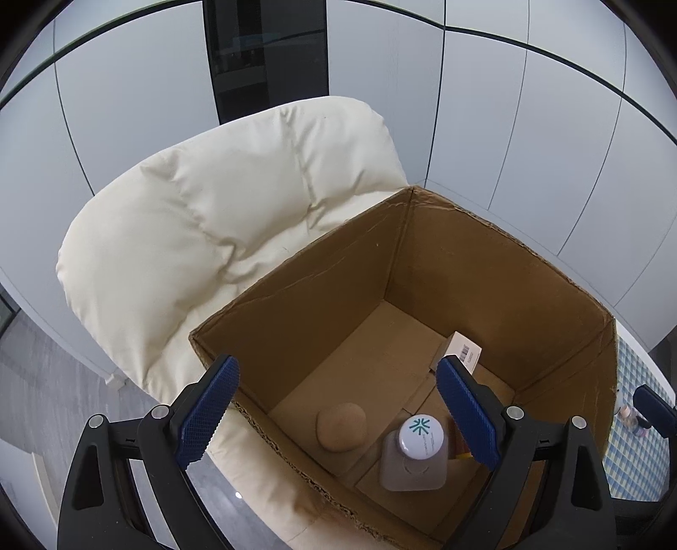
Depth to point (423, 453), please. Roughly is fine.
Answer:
about 241 mm
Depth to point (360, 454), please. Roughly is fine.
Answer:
about 277 mm
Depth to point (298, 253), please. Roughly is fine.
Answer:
about 196 mm
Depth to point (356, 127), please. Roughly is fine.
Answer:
about 342 mm
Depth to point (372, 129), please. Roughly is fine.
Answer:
about 352 mm
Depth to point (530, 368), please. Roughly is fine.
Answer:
about 284 mm
